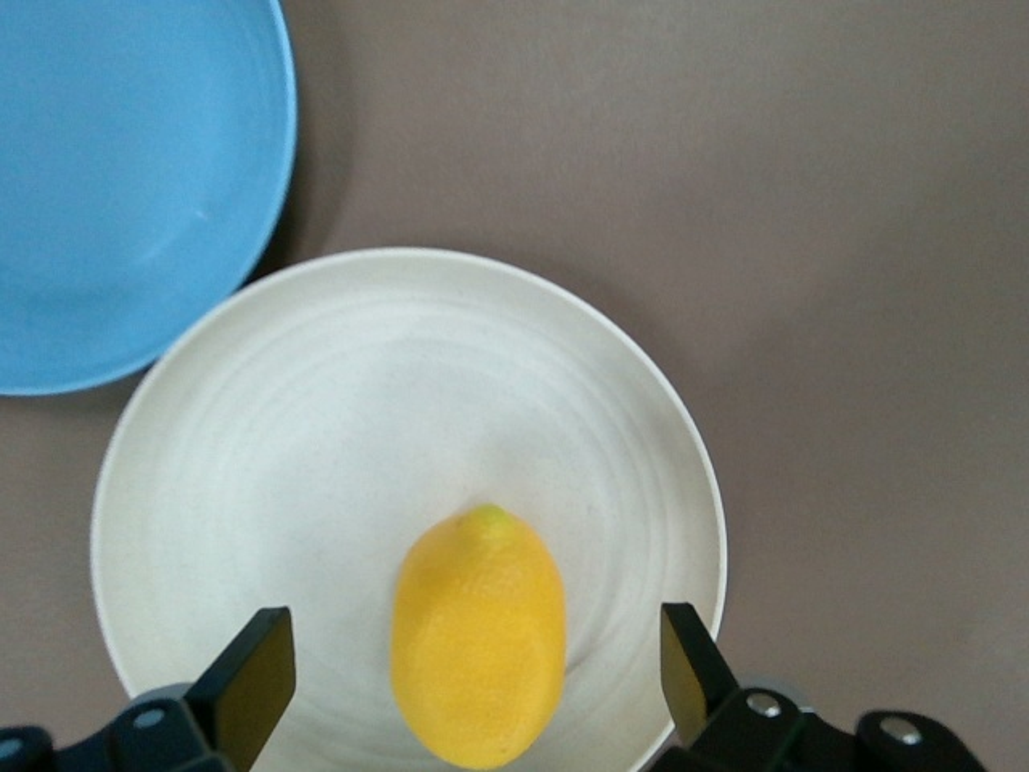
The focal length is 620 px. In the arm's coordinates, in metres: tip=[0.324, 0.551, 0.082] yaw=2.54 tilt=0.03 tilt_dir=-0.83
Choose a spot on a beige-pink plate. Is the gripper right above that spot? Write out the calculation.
Beige-pink plate: pixel (322, 436)
Spot straight below the gripper: (487, 562)
Error right in the image ≈ -0.063 m
Error up in the image ≈ 0.035 m
Image right, in the arm's axes = (cos(yaw), sin(yaw)) = (cos(2.54), sin(2.54)) = (-0.824, 0.566)
Image up, in the arm's axes = (-sin(yaw), cos(yaw)) = (-0.566, -0.824)
Move = error right × image right + error up × image up = -0.063 × (-0.824, 0.566) + 0.035 × (-0.566, -0.824) = (0.032, -0.064) m
New position = tip + move = (0.324, 0.551) + (0.032, -0.064) = (0.356, 0.487) m
Distance to move = √(0.032² + (-0.064)²) = 0.072 m
Lined up (within 0.02 m)? 0.072 ≥ 0.02, so no
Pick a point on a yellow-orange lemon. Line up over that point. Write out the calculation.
Yellow-orange lemon: pixel (478, 637)
Spot straight below the gripper: (487, 562)
Error right in the image ≈ -0.002 m
Error up in the image ≈ -0.020 m
Image right, in the arm's axes = (cos(yaw), sin(yaw)) = (cos(2.54), sin(2.54)) = (-0.824, 0.566)
Image up, in the arm's axes = (-sin(yaw), cos(yaw)) = (-0.566, -0.824)
Move = error right × image right + error up × image up = -0.002 × (-0.824, 0.566) + (-0.020) × (-0.566, -0.824) = (0.013, 0.015) m
New position = tip + move = (0.324, 0.551) + (0.013, 0.015) = (0.337, 0.566) m
Distance to move = √(0.013² + 0.015²) = 0.01985 m
Lined up already (within 0.02 m)? 0.01985 < 0.02, so yes
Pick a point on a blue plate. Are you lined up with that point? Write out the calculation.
Blue plate: pixel (127, 176)
Spot straight below the gripper: (487, 562)
Error right in the image ≈ -0.132 m
Error up in the image ≈ 0.132 m
Image right, in the arm's axes = (cos(yaw), sin(yaw)) = (cos(2.54), sin(2.54)) = (-0.824, 0.566)
Image up, in the arm's axes = (-sin(yaw), cos(yaw)) = (-0.566, -0.824)
Move = error right × image right + error up × image up = -0.132 × (-0.824, 0.566) + 0.132 × (-0.566, -0.824) = (0.034, -0.183) m
New position = tip + move = (0.324, 0.551) + (0.034, -0.183) = (0.358, 0.368) m
Distance to move = √(0.034² + (-0.183)²) = 0.186 m
Lined up (within 0.02 m)? 0.186 ≥ 0.02, so no
